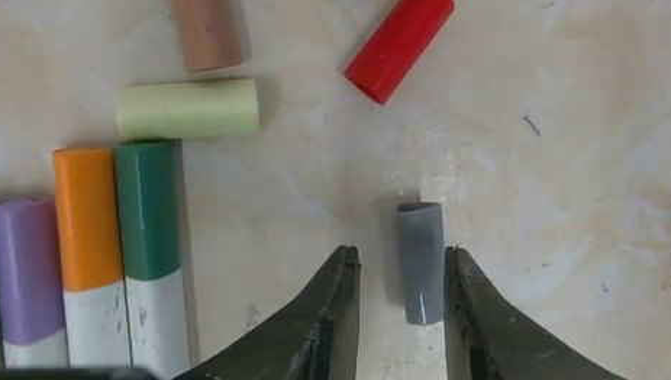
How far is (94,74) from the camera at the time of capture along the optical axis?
0.482 ft

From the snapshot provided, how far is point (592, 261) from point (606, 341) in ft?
0.086

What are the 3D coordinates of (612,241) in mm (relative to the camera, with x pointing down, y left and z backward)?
(15, -81, -177)

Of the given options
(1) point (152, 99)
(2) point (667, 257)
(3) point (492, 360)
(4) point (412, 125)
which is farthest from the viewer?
(2) point (667, 257)

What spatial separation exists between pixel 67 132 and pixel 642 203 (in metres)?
0.155

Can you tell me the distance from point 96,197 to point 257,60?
4.8 centimetres

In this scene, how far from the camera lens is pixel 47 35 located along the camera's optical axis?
0.144 metres

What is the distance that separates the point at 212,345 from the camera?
16.1 cm

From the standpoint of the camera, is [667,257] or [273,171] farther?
[667,257]

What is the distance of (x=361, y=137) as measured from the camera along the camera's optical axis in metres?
0.159

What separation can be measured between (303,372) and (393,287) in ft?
0.295

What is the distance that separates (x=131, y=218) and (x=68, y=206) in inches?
0.50

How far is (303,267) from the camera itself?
0.532ft

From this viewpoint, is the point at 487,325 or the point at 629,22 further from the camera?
the point at 629,22

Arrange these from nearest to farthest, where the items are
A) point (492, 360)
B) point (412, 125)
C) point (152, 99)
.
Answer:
1. point (492, 360)
2. point (152, 99)
3. point (412, 125)

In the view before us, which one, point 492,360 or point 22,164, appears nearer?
point 492,360

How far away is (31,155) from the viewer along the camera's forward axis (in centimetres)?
14.7

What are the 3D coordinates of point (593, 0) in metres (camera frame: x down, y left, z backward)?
(-0.052, -0.071, -0.165)

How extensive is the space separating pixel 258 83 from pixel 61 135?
46 mm

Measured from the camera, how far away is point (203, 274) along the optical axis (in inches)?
6.22

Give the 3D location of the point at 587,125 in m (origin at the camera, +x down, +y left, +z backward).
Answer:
(-0.018, -0.071, -0.170)

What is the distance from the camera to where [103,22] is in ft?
0.477

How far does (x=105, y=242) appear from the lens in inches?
5.65
